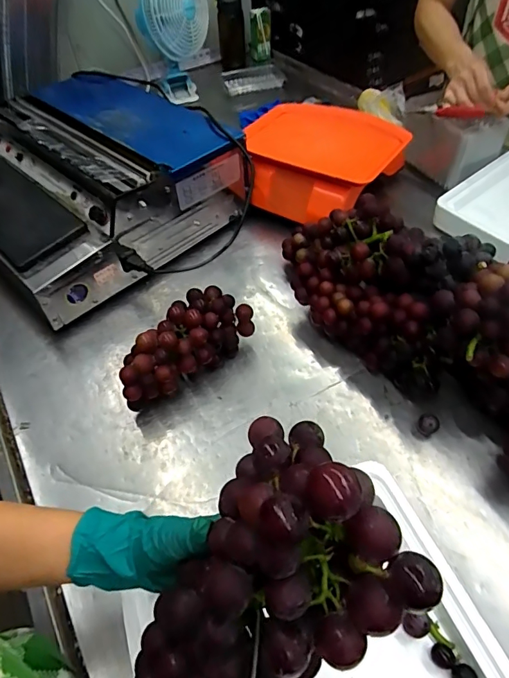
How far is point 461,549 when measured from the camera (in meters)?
0.494

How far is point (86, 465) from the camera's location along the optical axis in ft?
1.904

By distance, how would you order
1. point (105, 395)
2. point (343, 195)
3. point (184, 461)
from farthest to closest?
point (343, 195), point (105, 395), point (184, 461)

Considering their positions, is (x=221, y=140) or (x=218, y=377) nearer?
(x=218, y=377)

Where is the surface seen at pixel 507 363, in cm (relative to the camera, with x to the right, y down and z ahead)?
(28.6, 2.8, 49.9)

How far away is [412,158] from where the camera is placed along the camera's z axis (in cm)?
100.2

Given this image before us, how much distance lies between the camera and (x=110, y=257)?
74.0 centimetres

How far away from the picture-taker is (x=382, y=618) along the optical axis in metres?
0.215

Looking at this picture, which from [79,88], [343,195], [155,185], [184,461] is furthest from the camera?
[79,88]

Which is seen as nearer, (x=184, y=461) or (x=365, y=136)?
(x=184, y=461)

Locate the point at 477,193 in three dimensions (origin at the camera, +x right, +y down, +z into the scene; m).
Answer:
(0.454, -0.296, 0.897)

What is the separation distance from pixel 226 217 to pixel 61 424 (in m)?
0.498

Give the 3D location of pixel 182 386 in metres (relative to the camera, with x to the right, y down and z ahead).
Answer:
(-0.106, 0.071, 0.655)

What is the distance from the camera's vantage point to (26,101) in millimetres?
974

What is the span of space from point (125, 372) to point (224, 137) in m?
0.463

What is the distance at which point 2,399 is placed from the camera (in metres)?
0.662

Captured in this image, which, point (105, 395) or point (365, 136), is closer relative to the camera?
point (105, 395)

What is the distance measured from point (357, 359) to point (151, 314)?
0.354 m

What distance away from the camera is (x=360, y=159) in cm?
79.7

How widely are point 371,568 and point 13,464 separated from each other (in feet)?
1.757

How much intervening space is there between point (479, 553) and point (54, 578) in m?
0.435

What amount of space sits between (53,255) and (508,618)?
764 millimetres

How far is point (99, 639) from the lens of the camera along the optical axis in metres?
0.558
